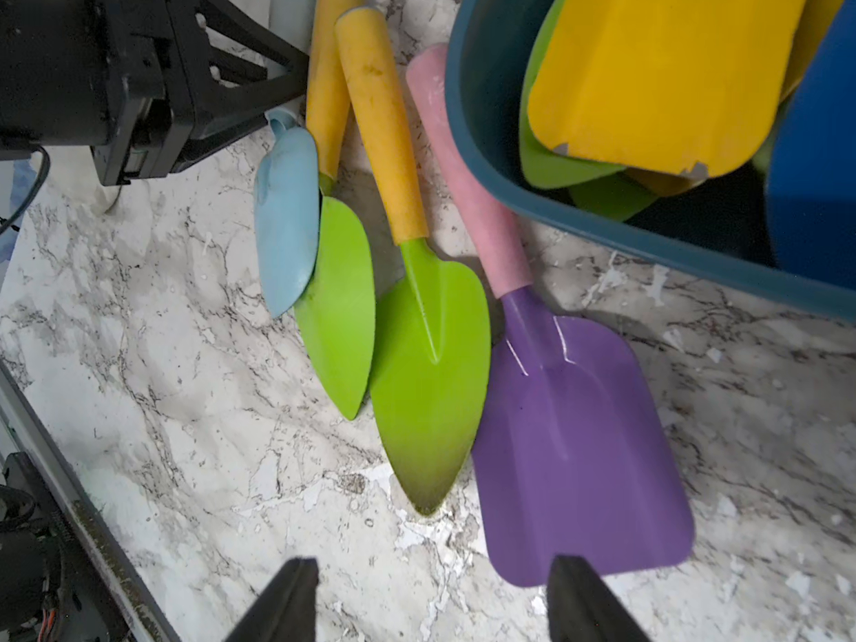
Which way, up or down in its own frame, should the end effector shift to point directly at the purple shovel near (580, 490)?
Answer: down
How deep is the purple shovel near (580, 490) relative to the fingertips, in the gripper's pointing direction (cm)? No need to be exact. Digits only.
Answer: 6
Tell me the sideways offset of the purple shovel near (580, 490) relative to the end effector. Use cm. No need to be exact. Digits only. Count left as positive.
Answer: -6
